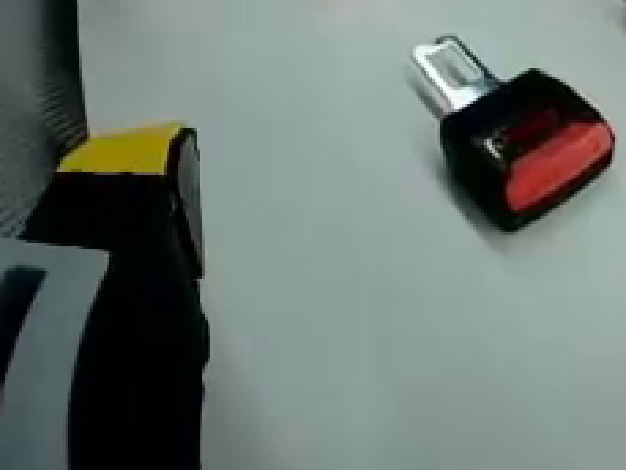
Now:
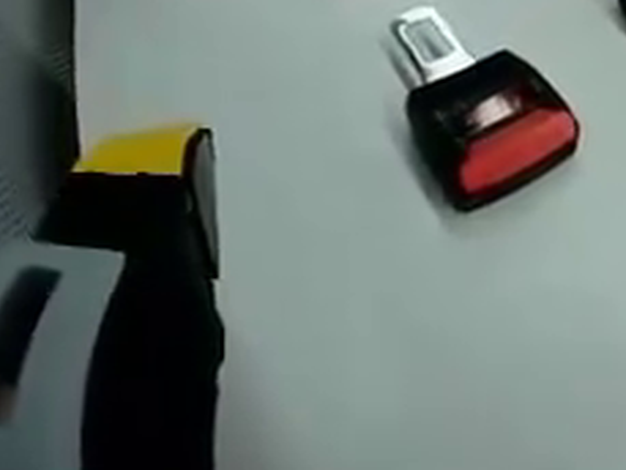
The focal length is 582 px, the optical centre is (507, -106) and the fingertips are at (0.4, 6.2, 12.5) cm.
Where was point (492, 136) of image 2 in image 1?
[533, 155]
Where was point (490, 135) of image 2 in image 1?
[530, 153]
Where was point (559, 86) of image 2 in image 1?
[592, 100]
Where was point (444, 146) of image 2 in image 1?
[484, 168]
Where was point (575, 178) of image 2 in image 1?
[609, 191]
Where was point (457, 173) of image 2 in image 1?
[502, 194]
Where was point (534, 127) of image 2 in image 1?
[572, 142]
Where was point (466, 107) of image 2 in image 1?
[505, 129]
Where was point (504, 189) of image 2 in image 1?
[545, 206]
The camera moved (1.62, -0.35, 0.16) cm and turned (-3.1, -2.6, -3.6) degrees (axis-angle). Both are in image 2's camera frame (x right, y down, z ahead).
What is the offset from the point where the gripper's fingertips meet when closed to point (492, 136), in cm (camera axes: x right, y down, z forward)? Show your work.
Same point in image 1: (533, 155)
Lens distortion: large, but it has little effect on this depth
Corrected for the turn = (533, 155) rotated by (3.1, 2.6, 3.6) degrees = (543, 121)
Disparity in x = 543 - 492 = 51 px
Pixels from centre = 543 - 507 = 36 px
Depth = (focal length * move right - pixels from centre * move ahead) / disparity = (582 * 1.62 - 36 * 0.16) / 51 = (942.84 - 5.76) / 51 = 937.08 / 51 = 18.4 cm
Right of the camera ≈ -0.5 cm
Down from the camera ≈ 8.2 cm
Offset = (right, down, depth) - fingertips = (-0.5, 8.2, 18.4) - (0.4, 6.2, 12.5) = (-0.9, 2.0, 5.9) cm
Between the fingers? no
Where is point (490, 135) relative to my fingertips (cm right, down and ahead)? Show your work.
Same point in image 1: (530, 153)
Lens distortion: large, but it has little effect on this depth
Corrected for the turn = (530, 153) rotated by (3.1, 2.6, 3.6) degrees = (541, 118)
Disparity in x = 541 - 490 = 51 px
Pixels from centre = 541 - 507 = 34 px
Depth = (focal length * move right - pixels from centre * move ahead) / disparity = (582 * 1.62 - 34 * 0.16) / 51 = (942.84 - 5.44) / 51 = 937.4 / 51 = 18.4 cm
Right of the camera ≈ -0.6 cm
Down from the camera ≈ 8.1 cm
Offset = (right, down, depth) - fingertips = (-0.6, 8.1, 18.4) - (0.4, 6.2, 12.5) = (-1.0, 1.9, 5.9) cm
Between the fingers? no
